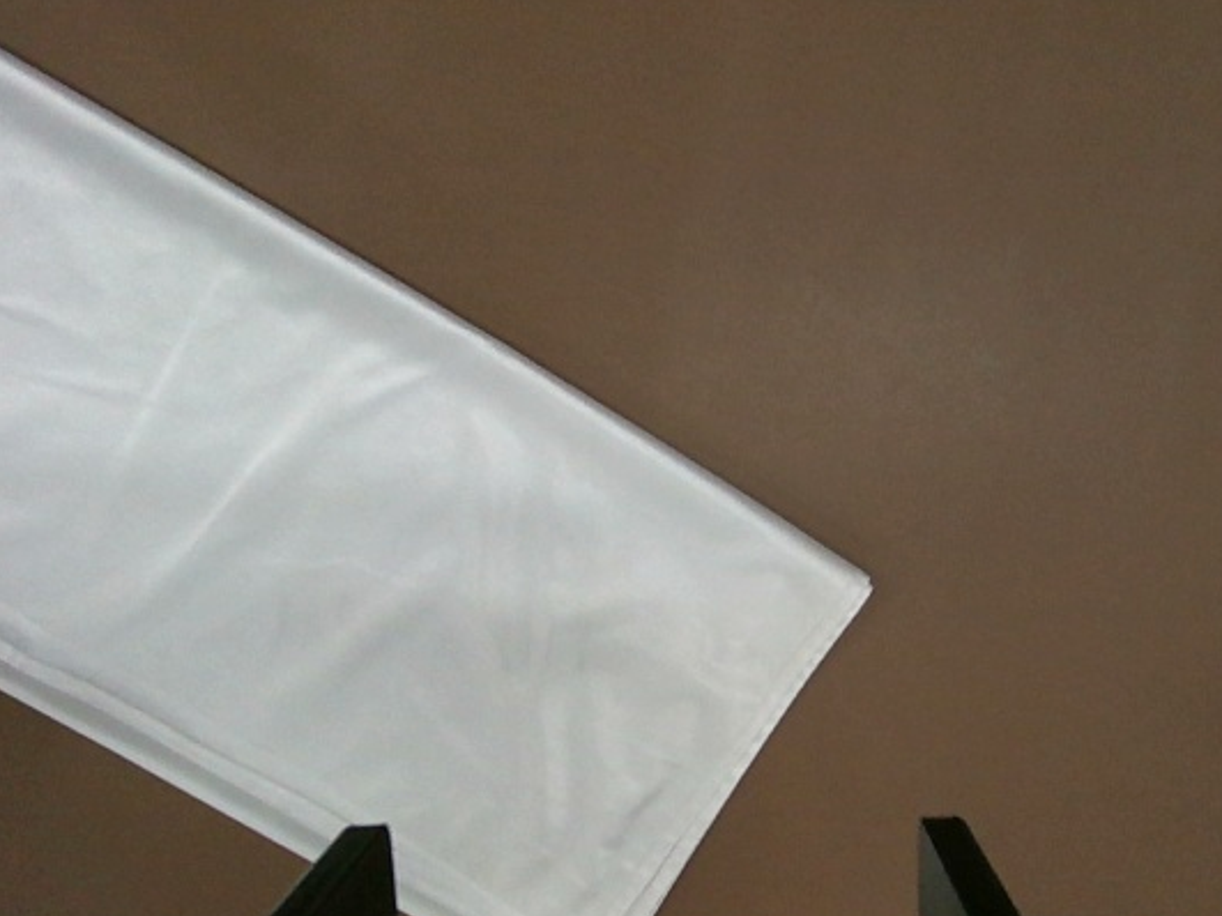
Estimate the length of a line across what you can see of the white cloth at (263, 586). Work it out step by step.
Physical size: about 36.1 cm
Opposite edges: (154, 771), (431, 304)
Size in the image = sqrt((431 - 154)^2 + (771 - 304)^2) = 543 px
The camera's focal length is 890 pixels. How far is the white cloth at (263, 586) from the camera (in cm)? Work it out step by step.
Depth = focal length * physical size / size in the image = 890 * 36.1 / 543 = 59.2 cm
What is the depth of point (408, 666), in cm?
58.5
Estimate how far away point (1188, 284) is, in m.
0.565
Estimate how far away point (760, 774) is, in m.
0.596
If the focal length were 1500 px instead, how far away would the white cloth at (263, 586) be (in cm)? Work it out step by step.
Depth = focal length * physical size / size in the image = 1500 * 36.1 / 543 = 99.7 cm
